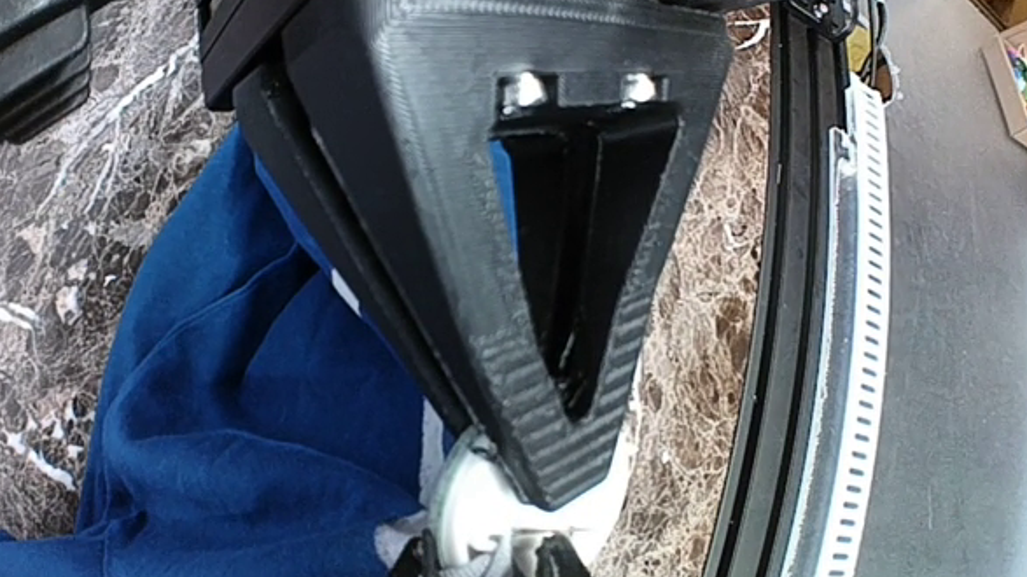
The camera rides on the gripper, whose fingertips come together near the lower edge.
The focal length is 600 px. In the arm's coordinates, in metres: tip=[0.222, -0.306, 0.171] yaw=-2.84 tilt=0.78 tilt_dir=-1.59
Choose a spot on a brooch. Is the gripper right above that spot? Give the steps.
Brooch: pixel (459, 499)
Spot straight below the gripper: (377, 483)
Offset right in the image ≈ -0.008 m (as if seen from straight overhead; perspective puts the point's pixel right of the landing spot)
Offset up in the image ≈ 0.013 m (as if seen from straight overhead; perspective puts the point's pixel below the landing spot)
Image right, in the arm's axes = (cos(yaw), sin(yaw)) = (cos(-2.84), sin(-2.84)) = (-0.955, -0.297)
Image up, in the arm's axes = (-sin(yaw), cos(yaw)) = (0.297, -0.955)
Move = offset right * image right + offset up * image up = -0.008 * (-0.955, -0.297) + 0.013 * (0.297, -0.955) = (0.012, -0.010) m
New position = tip + move = (0.222, -0.306) + (0.012, -0.010) = (0.234, -0.316) m
Distance to move = sqrt(0.012^2 + (-0.010)^2) = 0.016 m
Lined up (within 0.02 m)? 0.016 < 0.02, so yes
